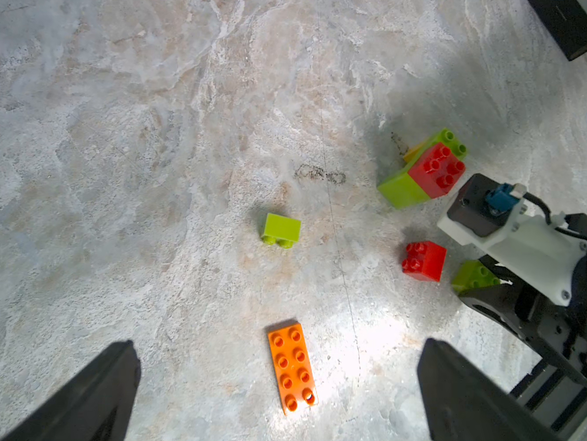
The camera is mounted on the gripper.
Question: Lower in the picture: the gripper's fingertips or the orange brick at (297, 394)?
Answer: the orange brick at (297, 394)

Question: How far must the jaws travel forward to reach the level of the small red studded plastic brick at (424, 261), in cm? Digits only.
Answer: 15.9

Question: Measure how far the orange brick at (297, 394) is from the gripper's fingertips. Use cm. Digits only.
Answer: 20.6

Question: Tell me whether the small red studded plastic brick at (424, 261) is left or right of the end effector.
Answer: right

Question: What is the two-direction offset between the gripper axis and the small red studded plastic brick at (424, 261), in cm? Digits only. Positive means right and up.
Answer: 14.1, -9.9

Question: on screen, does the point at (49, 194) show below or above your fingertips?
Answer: above

